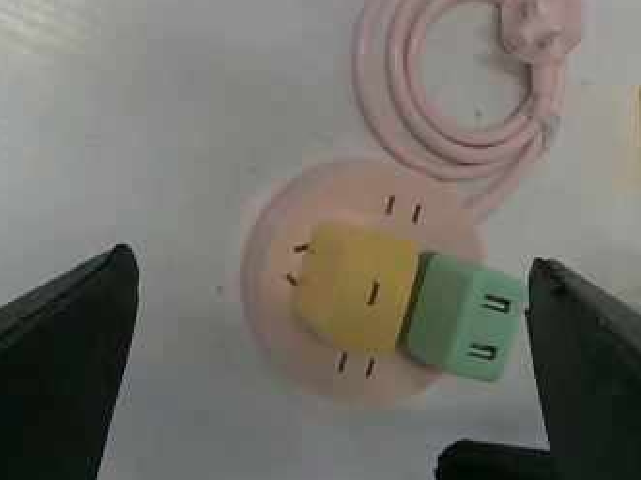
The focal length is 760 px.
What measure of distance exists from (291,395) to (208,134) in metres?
0.12

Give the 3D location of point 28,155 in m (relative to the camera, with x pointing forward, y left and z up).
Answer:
(0.285, 0.108, 0.032)

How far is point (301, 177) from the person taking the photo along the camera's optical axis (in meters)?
0.32

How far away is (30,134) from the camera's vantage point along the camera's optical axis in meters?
0.28

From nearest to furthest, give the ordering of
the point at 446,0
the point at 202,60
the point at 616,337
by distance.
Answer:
the point at 616,337
the point at 202,60
the point at 446,0

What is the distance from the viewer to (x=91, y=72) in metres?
0.29

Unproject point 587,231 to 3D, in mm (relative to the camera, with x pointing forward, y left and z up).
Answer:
(379, -136, 5)

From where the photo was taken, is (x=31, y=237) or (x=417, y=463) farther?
(x=417, y=463)

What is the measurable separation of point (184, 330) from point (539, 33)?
198 mm

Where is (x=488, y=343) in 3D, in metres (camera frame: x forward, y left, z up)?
(0.278, -0.062, -0.038)

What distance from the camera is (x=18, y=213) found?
0.942 ft

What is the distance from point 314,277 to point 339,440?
10.0cm

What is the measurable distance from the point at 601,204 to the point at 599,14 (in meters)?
0.10

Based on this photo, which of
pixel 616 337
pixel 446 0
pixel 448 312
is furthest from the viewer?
pixel 446 0

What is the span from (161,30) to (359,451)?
203 mm

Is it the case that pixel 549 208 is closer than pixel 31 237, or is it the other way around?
pixel 31 237

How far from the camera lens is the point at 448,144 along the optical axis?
339 mm

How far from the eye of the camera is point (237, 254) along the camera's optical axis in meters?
0.32

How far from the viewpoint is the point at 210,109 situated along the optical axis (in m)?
0.31

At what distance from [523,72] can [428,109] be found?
2.22 inches

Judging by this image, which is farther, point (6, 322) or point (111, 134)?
point (111, 134)

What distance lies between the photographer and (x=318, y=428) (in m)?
0.34

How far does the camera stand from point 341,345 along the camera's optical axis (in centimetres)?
26.5
